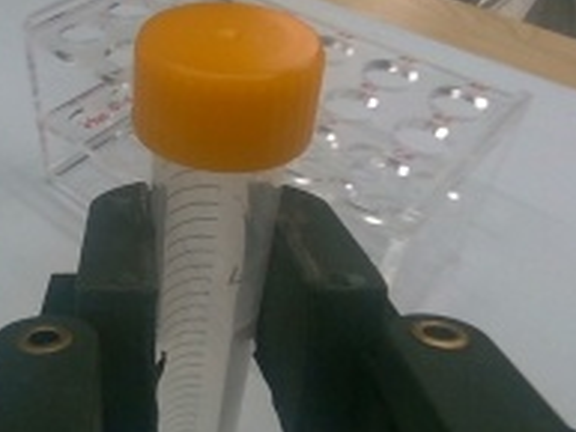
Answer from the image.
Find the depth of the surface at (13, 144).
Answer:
It's 28.4 centimeters away.
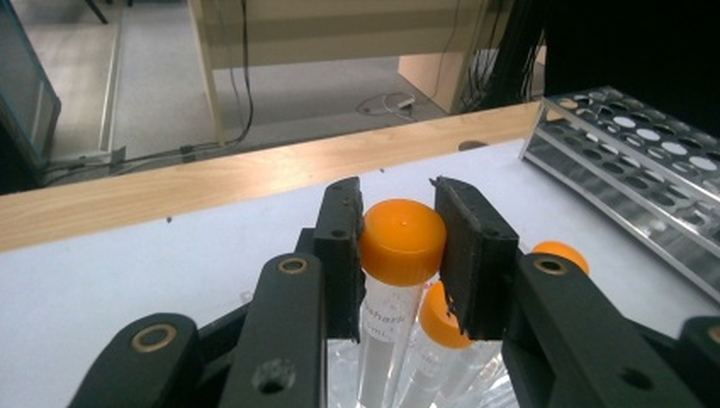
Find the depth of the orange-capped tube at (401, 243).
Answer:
It's 9.2 centimeters away.
